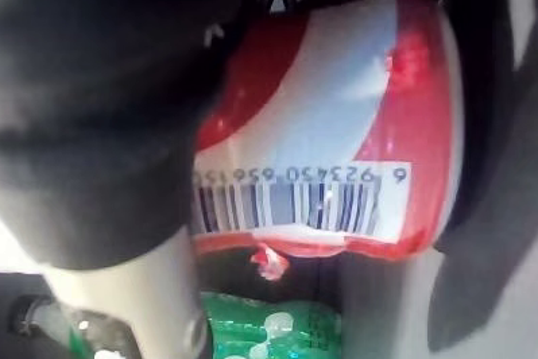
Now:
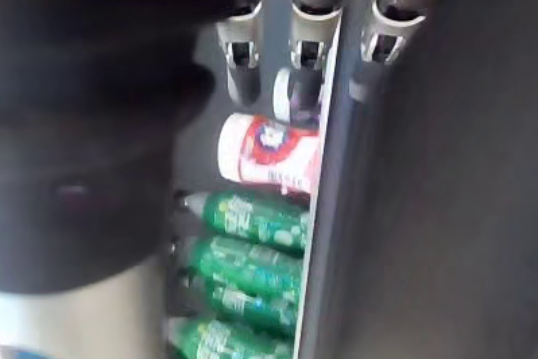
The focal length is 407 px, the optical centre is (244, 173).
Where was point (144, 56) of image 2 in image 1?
on the gripper
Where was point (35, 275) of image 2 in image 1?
on the gripper
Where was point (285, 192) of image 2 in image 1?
[282, 257]
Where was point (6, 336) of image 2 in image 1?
on the gripper
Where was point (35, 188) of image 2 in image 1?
on the gripper
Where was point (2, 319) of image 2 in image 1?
on the gripper
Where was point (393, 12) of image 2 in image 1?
on the gripper
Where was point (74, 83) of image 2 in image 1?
on the gripper
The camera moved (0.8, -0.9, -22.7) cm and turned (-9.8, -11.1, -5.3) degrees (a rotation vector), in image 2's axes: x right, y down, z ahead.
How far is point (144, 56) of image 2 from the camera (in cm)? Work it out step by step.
Match in image 1: it moves with the camera, so can't triangulate
Estimated depth ≈ 5.4 cm
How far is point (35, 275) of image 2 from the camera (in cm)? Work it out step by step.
Match in image 1: it moves with the camera, so can't triangulate
Estimated depth ≈ 6.4 cm
